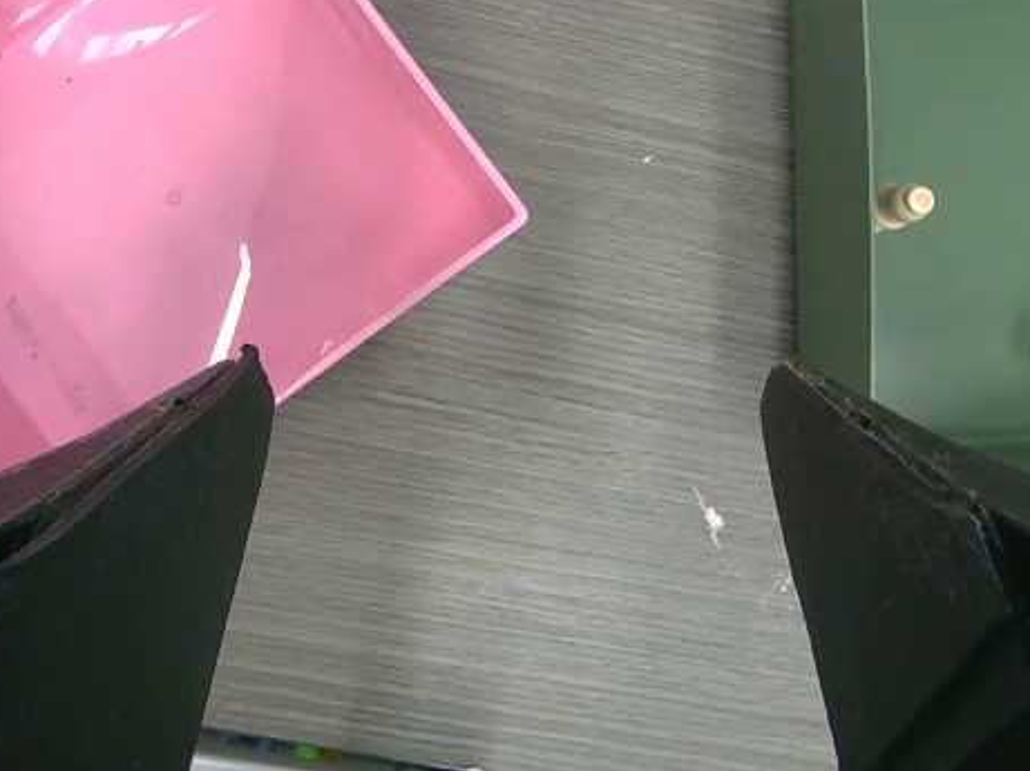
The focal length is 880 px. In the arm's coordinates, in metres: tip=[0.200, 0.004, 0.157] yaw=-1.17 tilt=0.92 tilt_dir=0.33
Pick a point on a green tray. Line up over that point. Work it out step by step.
Green tray: pixel (1026, 48)
Going straight down, the gripper lands at: (487, 349)
Gap right in the image ≈ 0.194 m
Gap up in the image ≈ 0.107 m
Image right, in the arm's axes = (cos(yaw), sin(yaw)) = (cos(-1.17), sin(-1.17)) = (0.390, -0.921)
Image up, in the arm's axes = (-sin(yaw), cos(yaw)) = (0.921, 0.390)
Move = gap right * image right + gap up * image up = 0.194 * (0.390, -0.921) + 0.107 * (0.921, 0.390) = (0.174, -0.137) m
New position = tip + move = (0.200, 0.004) + (0.174, -0.137) = (0.374, -0.133) m
Length of the move = sqrt(0.174^2 + (-0.137)^2) = 0.221 m
Lined up before moving (within 0.02 m)? 0.221 >= 0.02, so no
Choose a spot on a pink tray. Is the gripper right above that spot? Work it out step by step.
Pink tray: pixel (132, 139)
Going straight down, the gripper lands at: (487, 349)
Gap right in the image ≈ -0.115 m
Gap up in the image ≈ 0.068 m
Image right, in the arm's axes = (cos(yaw), sin(yaw)) = (cos(-1.17), sin(-1.17)) = (0.390, -0.921)
Image up, in the arm's axes = (-sin(yaw), cos(yaw)) = (0.921, 0.390)
Move = gap right * image right + gap up * image up = -0.115 * (0.390, -0.921) + 0.068 * (0.921, 0.390) = (0.018, 0.132) m
New position = tip + move = (0.200, 0.004) + (0.018, 0.132) = (0.218, 0.136) m
Length of the move = sqrt(0.018^2 + 0.132^2) = 0.133 m
Lined up (within 0.02 m)? 0.133 >= 0.02, so no
